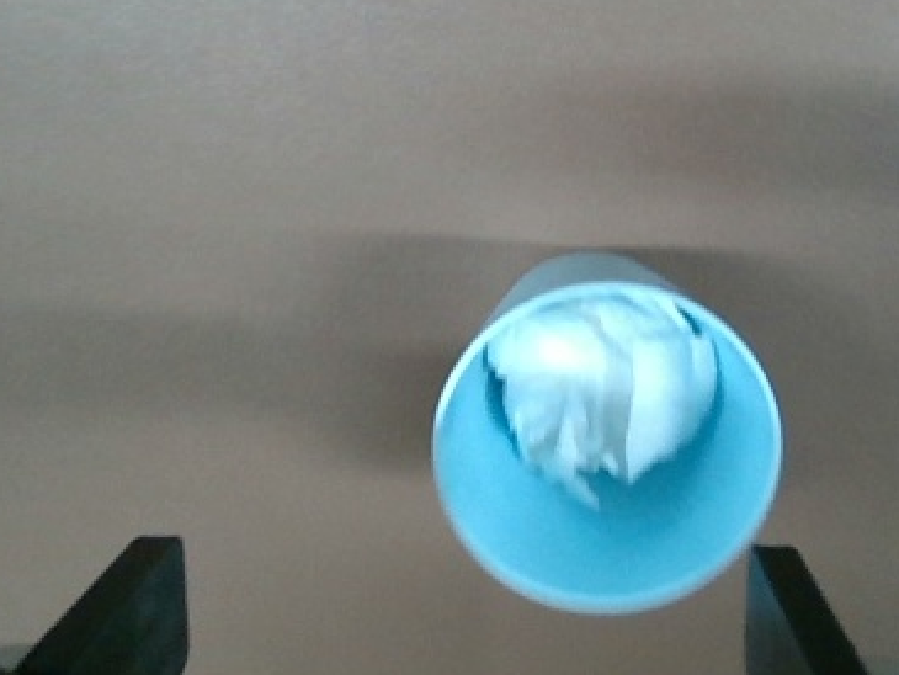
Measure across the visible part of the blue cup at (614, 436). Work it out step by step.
Actual size ≈ 8.3 cm
Edge pixels: (512, 586), (701, 309)
Size in the image = √((701 - 512)² + (586 - 309)²) = 335 px
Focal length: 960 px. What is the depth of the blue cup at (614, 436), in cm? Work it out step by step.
Distance from the camera = focal length · actual size / size in the image = 960 · 8.3 / 335 = 23.8 cm
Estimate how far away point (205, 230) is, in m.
0.286
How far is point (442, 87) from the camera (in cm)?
27.7
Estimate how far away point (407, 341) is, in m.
0.293
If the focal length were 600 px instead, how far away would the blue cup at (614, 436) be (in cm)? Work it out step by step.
Distance from the camera = focal length · actual size / size in the image = 600 · 8.3 / 335 = 14.9 cm
